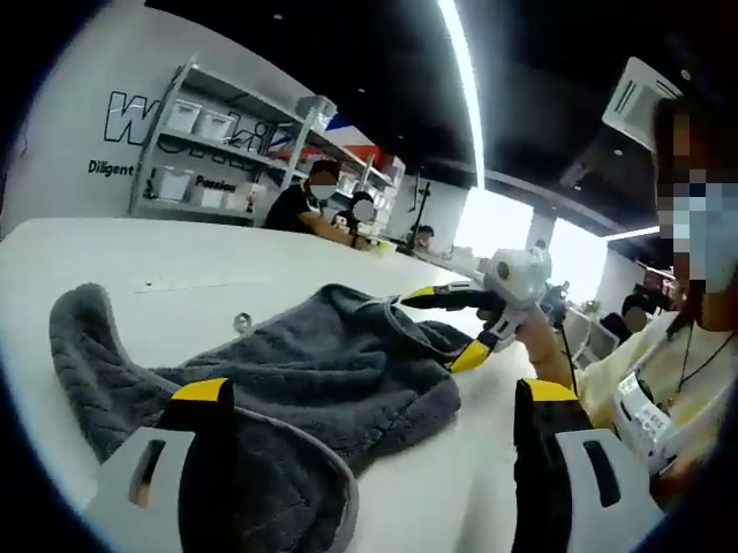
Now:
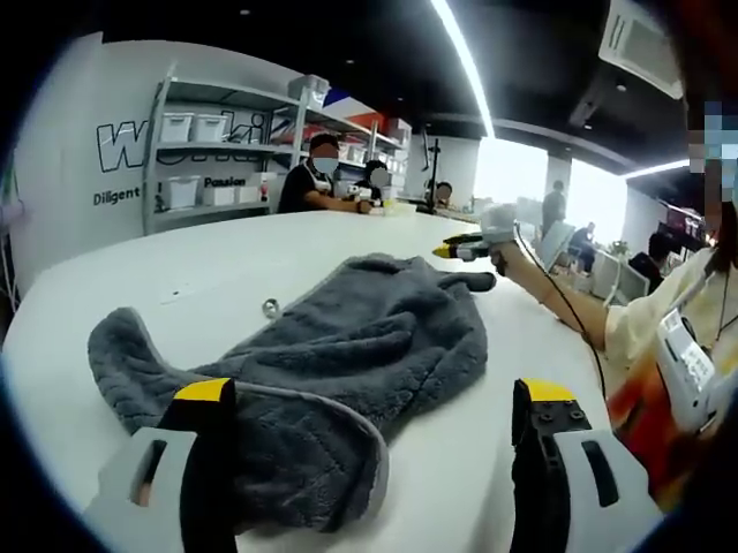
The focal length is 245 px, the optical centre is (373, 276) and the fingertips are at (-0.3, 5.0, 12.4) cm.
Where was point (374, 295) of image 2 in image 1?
[348, 328]
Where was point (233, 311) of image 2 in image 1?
[204, 318]
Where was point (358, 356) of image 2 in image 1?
[328, 387]
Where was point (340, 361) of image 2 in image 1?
[310, 390]
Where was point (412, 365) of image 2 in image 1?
[382, 405]
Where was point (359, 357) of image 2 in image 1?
[329, 389]
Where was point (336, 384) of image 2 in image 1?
[304, 413]
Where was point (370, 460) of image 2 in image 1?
[336, 496]
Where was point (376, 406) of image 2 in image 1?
[345, 441]
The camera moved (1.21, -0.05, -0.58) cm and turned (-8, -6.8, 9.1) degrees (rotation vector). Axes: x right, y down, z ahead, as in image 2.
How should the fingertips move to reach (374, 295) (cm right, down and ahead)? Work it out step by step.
Same point in image 1: (348, 328)
Lens distortion: small
Corrected for the turn = (348, 328) rotated by (8, 6.8, -9.1) degrees = (383, 294)
Parallax in x = 383 - 374 = 9 px, too small to triangulate
Depth ~ 37.1 cm
Right of the camera = (x - centre x) * depth / focal length = (374 - 373) * 37.1 / 245 = 0.2 cm
Down from the camera = (y - centre y) * depth / focal length = (295 - 276) * 37.1 / 245 = 2.9 cm
From the fingertips = (right, down, depth) - fingertips = (0.2, 2.9, 37.1) - (-0.3, 5.0, 12.4) = (0.5, -2.1, 24.7) cm
If I closed now, would that point be between the fingertips? no
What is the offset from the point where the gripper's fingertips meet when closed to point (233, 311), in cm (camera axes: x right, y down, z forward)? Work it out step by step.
Same point in image 1: (204, 318)
Lens distortion: too large to triangulate
Depth ~ 28.4 cm
Right of the camera ~ -18.5 cm
Down from the camera ~ 4.7 cm
From the fingertips = (right, down, depth) - fingertips = (-18.5, 4.7, 28.4) - (-0.3, 5.0, 12.4) = (-18.2, -0.3, 16.0) cm
If I closed now, would that point be between the fingertips? no
